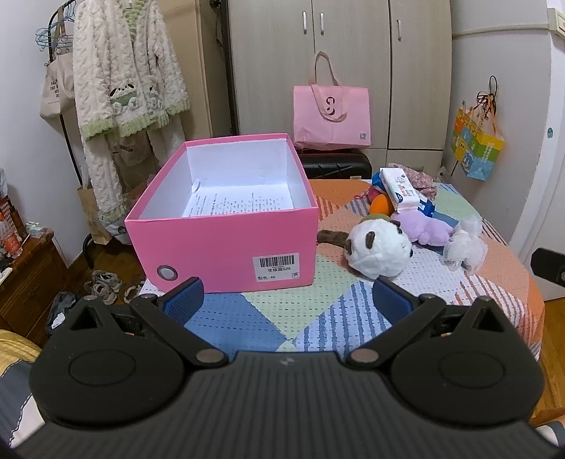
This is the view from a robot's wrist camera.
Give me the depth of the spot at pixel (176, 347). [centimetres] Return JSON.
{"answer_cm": 6.0}
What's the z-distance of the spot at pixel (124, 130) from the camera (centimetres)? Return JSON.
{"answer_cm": 77.7}
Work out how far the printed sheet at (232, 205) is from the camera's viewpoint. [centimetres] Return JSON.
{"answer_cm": 46.7}
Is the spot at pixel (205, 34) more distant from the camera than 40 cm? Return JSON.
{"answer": true}
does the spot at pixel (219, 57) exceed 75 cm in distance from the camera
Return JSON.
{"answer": true}
